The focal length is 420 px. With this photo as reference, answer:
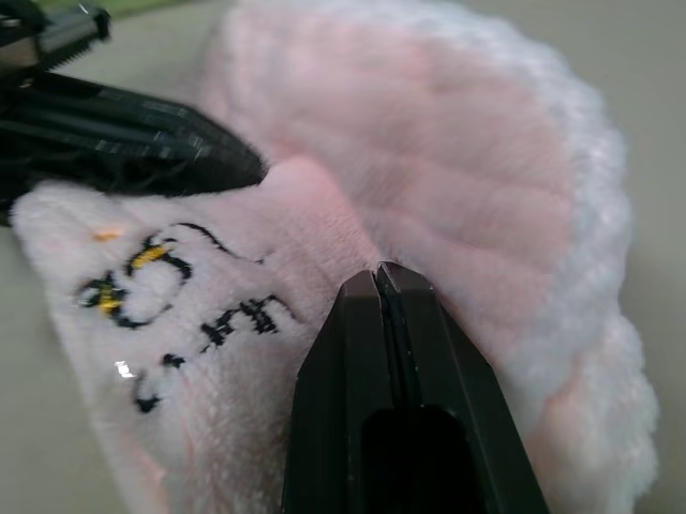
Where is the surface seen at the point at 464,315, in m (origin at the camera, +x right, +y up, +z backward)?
(0.023, -0.011, -0.077)

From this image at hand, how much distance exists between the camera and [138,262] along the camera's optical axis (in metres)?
0.09

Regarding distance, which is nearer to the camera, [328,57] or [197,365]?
[197,365]

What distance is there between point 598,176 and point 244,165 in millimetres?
82

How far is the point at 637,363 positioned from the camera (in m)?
0.07

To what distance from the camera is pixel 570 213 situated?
2.67 inches

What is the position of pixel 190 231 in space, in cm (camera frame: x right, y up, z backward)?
(-3.6, 0.6, -10.3)

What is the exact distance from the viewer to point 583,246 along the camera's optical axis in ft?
0.22

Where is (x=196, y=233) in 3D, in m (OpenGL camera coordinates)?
(-0.034, 0.005, -0.102)

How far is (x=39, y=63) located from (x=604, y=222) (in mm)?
153

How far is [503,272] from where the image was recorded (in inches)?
2.89

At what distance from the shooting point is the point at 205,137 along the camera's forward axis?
115 millimetres

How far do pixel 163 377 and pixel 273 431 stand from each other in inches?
0.82

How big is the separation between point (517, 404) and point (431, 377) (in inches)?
0.80

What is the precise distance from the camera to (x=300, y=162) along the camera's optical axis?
0.12 metres

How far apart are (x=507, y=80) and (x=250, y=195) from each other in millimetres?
68

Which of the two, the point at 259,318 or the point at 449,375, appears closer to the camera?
the point at 449,375

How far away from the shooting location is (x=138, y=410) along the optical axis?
0.07m

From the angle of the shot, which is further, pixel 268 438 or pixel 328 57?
pixel 328 57

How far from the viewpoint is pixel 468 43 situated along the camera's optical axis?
0.08m

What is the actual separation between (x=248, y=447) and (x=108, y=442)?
0.02 m
